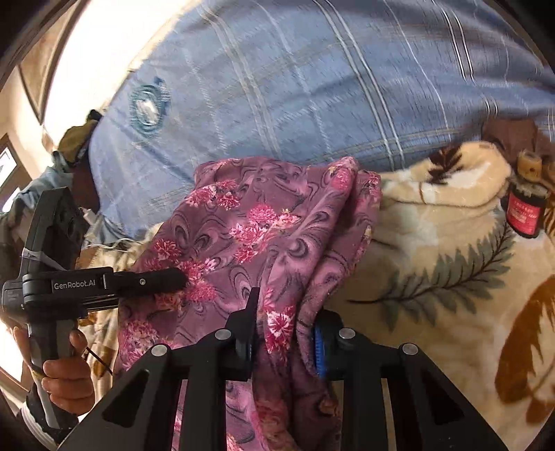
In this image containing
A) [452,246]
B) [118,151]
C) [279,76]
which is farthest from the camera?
[118,151]

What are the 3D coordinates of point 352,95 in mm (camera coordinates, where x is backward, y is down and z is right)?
(-201, -165, 85)

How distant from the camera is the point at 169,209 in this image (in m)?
0.41

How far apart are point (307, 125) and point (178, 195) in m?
0.28

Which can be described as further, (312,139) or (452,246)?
(312,139)

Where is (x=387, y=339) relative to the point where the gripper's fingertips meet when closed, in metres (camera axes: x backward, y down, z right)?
(-0.005, 0.043, 0.082)

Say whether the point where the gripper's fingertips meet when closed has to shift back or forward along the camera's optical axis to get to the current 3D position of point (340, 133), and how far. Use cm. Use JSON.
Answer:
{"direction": "forward", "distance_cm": 9.9}

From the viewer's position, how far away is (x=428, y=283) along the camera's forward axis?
0.15m

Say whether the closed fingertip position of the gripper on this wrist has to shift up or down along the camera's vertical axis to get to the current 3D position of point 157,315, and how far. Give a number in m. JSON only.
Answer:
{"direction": "down", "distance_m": 0.033}

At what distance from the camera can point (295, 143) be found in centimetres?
25.4

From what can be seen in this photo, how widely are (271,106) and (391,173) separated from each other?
0.566 ft

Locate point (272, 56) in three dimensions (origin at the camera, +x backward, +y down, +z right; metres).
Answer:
(-0.202, -0.232, -0.009)

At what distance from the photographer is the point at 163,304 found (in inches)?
6.23

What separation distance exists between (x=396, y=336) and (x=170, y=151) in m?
0.43

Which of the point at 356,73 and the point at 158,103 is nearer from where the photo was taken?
the point at 356,73

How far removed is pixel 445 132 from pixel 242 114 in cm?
26.8

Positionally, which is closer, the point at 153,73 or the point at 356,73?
the point at 356,73

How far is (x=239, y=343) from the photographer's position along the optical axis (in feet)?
0.24

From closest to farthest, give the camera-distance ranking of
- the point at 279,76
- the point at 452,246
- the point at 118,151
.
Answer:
the point at 452,246 → the point at 279,76 → the point at 118,151

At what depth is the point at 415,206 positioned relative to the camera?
19.2 cm

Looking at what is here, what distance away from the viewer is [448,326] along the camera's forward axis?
0.11m

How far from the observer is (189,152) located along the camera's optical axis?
322 millimetres

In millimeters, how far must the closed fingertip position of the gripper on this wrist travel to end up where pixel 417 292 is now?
116

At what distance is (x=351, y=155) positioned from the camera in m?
0.24

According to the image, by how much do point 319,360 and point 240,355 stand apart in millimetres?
31

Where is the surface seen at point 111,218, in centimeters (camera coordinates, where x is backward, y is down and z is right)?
(-53.1, -5.7, -54.8)

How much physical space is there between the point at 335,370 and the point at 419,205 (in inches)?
7.74
